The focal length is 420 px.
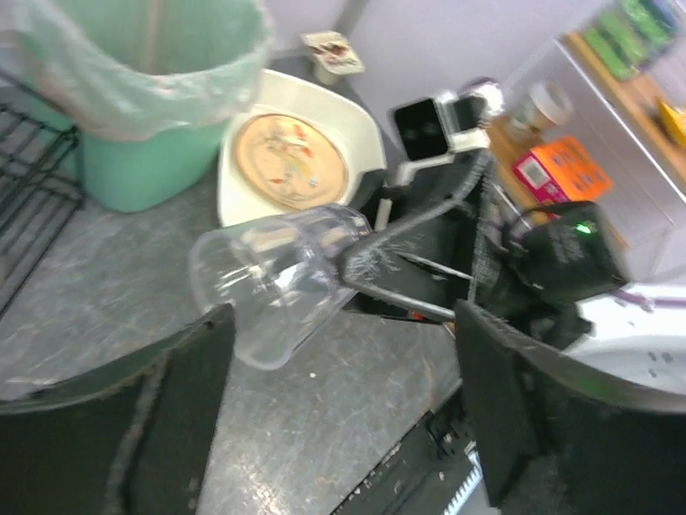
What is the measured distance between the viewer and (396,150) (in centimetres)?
90.8

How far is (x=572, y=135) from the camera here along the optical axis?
2.233ft

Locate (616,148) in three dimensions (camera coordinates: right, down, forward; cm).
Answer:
(40.8, -16.8, 63.6)

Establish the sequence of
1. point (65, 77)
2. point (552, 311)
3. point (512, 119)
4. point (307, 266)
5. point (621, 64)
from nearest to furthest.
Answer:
point (307, 266), point (552, 311), point (65, 77), point (621, 64), point (512, 119)

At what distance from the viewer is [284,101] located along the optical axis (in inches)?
29.76

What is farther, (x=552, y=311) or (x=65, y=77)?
(x=65, y=77)

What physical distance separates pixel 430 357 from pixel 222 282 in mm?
578

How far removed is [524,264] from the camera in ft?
0.946

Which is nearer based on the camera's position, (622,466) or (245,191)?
(622,466)

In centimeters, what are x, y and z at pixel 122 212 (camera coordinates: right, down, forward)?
(-30.4, -6.1, 55.9)

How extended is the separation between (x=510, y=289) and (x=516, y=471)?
8.71 inches

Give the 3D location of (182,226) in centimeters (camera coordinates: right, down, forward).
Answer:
(-23.7, -4.5, 59.4)

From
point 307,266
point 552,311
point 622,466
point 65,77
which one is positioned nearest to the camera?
point 622,466

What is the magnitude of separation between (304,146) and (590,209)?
0.570m

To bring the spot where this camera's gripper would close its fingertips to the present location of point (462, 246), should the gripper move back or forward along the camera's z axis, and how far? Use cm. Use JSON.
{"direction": "forward", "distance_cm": 8.3}

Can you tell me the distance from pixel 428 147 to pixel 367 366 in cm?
42.0

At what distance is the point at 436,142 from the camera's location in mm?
289

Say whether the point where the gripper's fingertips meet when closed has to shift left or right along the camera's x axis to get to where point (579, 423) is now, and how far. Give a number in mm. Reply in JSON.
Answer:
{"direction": "right", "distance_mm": 40}

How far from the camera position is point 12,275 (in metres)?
0.466

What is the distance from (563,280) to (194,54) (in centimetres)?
51.3

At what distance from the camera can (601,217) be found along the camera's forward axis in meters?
0.263

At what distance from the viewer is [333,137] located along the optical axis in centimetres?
80.8

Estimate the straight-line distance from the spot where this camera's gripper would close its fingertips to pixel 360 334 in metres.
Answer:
0.518

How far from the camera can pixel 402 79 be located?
0.897m

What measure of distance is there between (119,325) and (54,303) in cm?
7.3

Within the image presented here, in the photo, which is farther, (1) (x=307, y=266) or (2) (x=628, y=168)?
(2) (x=628, y=168)

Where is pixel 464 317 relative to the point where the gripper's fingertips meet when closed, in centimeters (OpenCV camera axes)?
(4.0, -0.1, -1.3)
